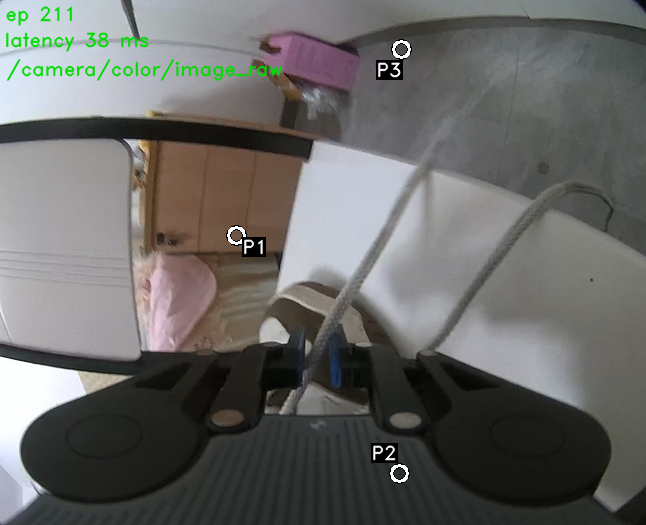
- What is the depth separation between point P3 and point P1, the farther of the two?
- Point P1 is 233 millimetres farther back.
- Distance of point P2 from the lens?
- Looks like 40 millimetres.
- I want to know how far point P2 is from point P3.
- Best guess: 920 millimetres.
